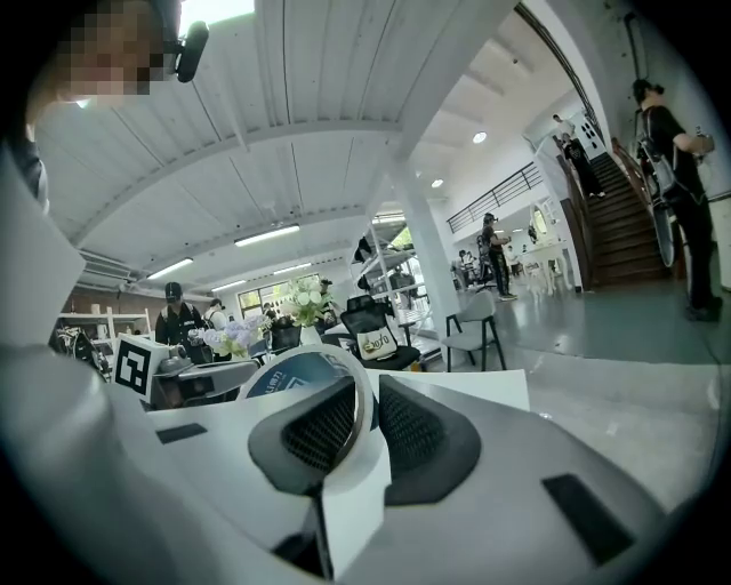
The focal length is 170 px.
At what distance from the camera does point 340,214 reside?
10.437 feet

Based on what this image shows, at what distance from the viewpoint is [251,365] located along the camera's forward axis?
19.5cm

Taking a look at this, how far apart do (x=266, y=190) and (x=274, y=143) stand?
951 millimetres

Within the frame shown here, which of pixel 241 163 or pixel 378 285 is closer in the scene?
pixel 241 163

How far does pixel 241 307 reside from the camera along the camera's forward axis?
14.258 feet

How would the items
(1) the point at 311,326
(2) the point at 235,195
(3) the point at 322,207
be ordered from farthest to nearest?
(3) the point at 322,207 > (2) the point at 235,195 > (1) the point at 311,326

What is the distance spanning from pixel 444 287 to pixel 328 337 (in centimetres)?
171.3

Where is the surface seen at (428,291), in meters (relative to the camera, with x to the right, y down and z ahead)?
(0.712, 0.016, 1.901)

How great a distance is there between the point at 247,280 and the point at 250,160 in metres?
3.83

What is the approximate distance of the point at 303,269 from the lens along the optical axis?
4.51 m

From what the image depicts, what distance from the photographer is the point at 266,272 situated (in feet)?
14.80

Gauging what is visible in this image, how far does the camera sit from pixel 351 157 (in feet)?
6.40

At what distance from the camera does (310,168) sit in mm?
1947

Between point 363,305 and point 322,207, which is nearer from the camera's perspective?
point 363,305

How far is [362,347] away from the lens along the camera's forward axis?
5.247 ft

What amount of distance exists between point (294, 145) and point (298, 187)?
769mm

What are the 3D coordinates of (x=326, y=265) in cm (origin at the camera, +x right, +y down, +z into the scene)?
(-110.1, -68.0, 459.7)

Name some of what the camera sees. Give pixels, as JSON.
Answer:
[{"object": "roll", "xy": [299, 373]}]
